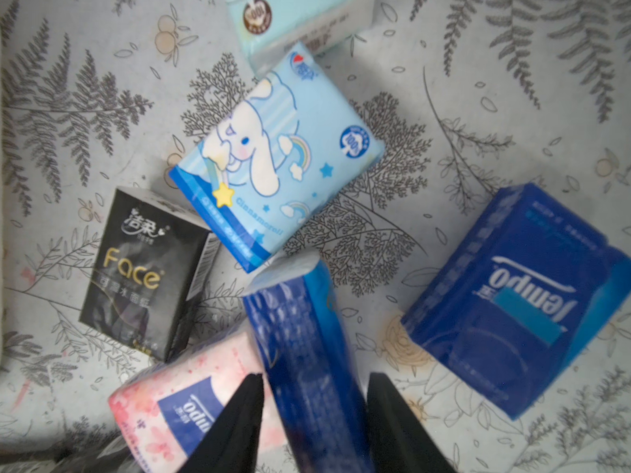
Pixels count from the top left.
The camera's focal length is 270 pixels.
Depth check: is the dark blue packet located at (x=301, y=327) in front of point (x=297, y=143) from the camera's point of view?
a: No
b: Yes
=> b
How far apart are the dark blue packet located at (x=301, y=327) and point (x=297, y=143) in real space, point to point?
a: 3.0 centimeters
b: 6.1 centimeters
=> b
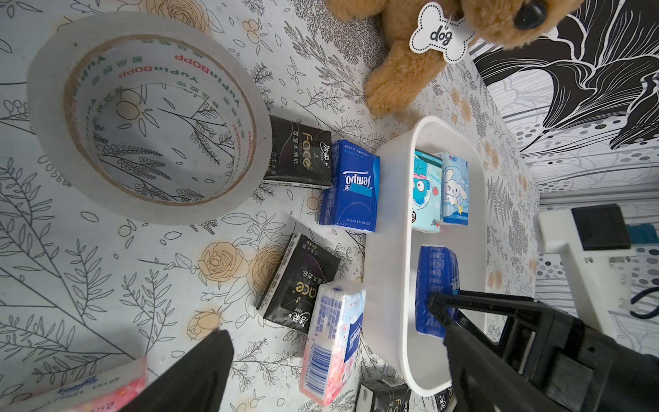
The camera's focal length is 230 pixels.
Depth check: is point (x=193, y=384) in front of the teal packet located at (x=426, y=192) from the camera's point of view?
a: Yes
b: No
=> a
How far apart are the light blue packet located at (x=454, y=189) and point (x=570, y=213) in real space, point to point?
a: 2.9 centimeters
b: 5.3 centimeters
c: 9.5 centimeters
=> c
